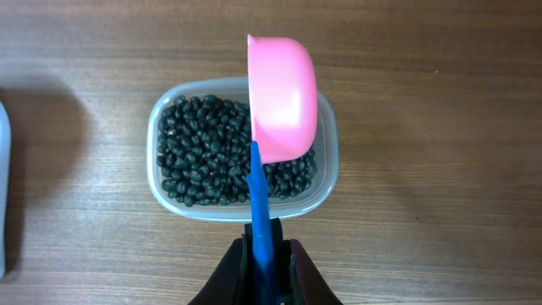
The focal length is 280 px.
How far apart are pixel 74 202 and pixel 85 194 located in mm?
15

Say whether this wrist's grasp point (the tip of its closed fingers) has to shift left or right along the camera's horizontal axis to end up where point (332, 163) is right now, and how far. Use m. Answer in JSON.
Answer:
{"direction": "right", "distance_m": 0.054}

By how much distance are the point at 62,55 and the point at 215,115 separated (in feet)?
0.71

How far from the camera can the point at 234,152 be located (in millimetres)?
253

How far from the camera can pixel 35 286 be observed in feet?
0.93

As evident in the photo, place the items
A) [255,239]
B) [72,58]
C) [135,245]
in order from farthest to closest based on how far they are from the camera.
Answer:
[72,58], [135,245], [255,239]

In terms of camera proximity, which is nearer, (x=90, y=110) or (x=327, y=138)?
(x=327, y=138)

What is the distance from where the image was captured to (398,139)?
1.011 ft

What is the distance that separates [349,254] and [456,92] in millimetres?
223

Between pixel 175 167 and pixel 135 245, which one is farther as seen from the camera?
pixel 135 245

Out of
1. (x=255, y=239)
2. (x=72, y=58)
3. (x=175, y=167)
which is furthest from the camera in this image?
(x=72, y=58)

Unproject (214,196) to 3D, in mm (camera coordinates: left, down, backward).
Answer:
(45, 37, -234)

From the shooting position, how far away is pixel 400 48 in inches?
12.62

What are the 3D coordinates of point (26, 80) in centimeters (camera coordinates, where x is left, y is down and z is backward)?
(27.3, -8.2, -30.7)

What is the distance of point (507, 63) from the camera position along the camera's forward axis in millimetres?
321

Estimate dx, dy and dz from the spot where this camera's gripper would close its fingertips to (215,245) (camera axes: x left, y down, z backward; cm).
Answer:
(5.6, 6.4, -19.7)

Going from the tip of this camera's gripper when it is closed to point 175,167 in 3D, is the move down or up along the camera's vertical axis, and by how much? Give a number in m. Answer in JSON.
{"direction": "up", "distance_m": 0.022}

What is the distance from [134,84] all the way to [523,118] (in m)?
0.45

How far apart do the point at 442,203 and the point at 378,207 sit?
7.3cm

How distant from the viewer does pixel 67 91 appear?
30.7 centimetres

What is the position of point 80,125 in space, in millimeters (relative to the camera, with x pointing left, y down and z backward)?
(209, -29, -303)

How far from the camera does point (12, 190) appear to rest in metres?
0.29

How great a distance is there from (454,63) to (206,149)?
0.993ft

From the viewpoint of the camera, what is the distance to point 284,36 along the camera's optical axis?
1.049 ft

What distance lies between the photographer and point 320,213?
0.30 meters

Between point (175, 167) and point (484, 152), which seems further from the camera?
point (484, 152)

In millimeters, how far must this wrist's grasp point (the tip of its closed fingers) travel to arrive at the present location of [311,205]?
135
